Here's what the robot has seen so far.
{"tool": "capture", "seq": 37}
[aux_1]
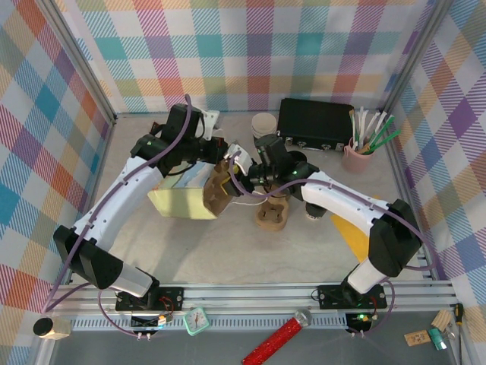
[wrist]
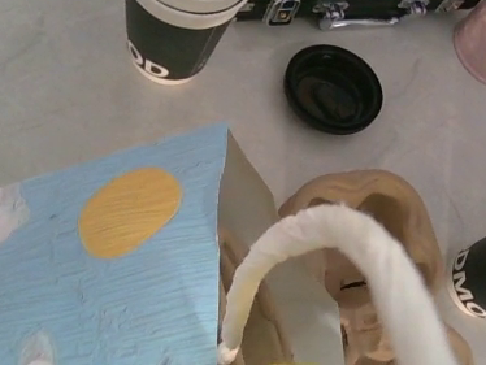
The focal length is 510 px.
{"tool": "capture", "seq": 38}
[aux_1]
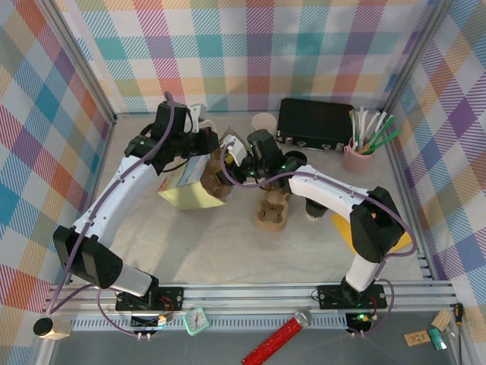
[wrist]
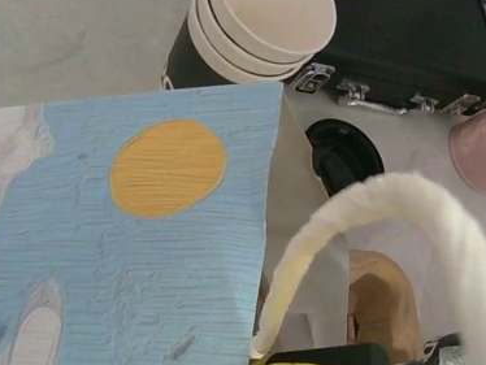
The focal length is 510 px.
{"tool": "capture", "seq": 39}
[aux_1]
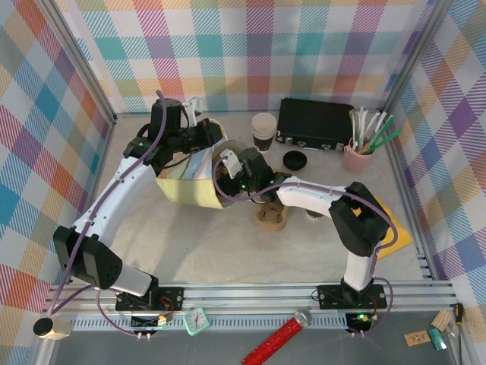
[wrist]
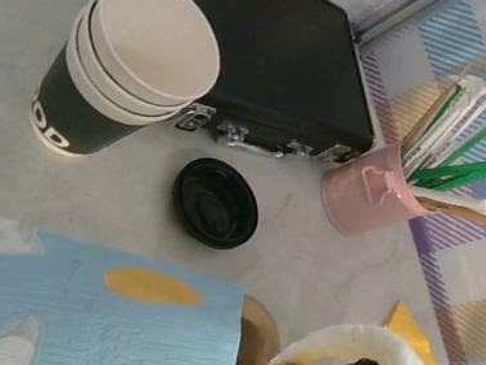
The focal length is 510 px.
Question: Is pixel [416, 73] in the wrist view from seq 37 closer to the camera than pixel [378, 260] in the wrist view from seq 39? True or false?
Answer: true

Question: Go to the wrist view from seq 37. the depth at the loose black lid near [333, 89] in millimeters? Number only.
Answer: 462

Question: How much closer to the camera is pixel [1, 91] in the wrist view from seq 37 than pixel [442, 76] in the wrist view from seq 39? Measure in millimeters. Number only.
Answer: 387

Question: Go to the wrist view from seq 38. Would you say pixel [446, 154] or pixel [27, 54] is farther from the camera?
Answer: pixel [446, 154]

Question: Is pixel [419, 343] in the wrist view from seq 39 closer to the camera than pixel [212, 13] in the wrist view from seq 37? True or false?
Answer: false

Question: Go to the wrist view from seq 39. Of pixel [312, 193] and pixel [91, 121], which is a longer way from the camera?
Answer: pixel [312, 193]

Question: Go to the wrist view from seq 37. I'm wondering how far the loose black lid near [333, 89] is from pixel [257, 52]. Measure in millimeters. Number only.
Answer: 75

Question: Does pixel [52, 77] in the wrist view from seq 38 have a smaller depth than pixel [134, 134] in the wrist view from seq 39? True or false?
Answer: true

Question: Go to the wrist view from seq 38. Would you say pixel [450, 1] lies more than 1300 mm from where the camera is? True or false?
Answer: false

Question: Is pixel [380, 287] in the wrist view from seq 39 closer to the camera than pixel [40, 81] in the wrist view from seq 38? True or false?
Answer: false

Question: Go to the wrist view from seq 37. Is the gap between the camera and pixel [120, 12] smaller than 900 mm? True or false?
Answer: true

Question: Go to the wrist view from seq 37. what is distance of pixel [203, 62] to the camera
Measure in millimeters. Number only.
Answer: 410

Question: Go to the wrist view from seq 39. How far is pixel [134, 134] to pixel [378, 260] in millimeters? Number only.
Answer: 363

